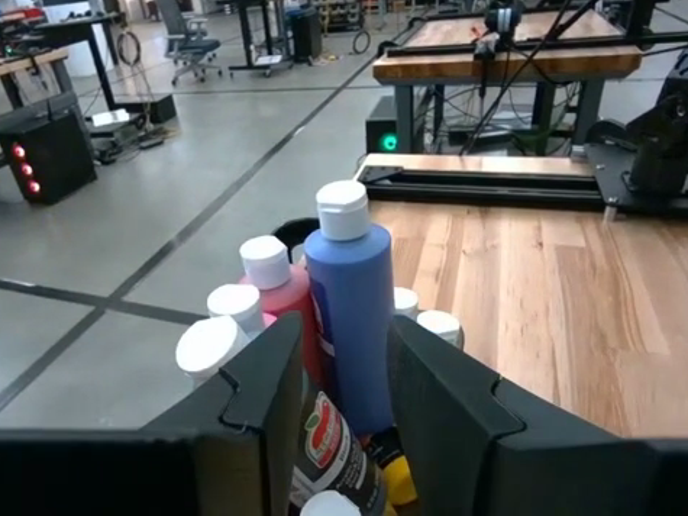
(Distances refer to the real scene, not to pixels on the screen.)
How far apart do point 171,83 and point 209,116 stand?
148.2cm

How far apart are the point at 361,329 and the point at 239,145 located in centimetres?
352.9

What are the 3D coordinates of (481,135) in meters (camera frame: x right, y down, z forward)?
(0.716, -0.645, 2.543)

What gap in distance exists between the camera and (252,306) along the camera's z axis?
0.751 feet

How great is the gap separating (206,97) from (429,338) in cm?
539.0

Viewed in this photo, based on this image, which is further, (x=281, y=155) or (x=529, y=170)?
(x=281, y=155)

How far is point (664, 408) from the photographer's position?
14.51 inches

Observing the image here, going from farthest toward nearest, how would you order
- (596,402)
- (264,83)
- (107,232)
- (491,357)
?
(264,83)
(107,232)
(491,357)
(596,402)

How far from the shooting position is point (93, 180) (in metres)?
3.224

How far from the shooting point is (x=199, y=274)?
2109 millimetres

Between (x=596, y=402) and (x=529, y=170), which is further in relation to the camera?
(x=529, y=170)

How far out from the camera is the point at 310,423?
0.198 meters

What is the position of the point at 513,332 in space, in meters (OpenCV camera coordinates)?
(0.155, 0.069, 0.446)

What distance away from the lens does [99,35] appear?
4172 millimetres

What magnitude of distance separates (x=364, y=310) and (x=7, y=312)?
2253 mm

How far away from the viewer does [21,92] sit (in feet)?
10.263

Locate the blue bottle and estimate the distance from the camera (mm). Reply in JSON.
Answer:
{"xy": [351, 323], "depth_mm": 270}

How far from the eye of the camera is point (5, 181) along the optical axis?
3267mm
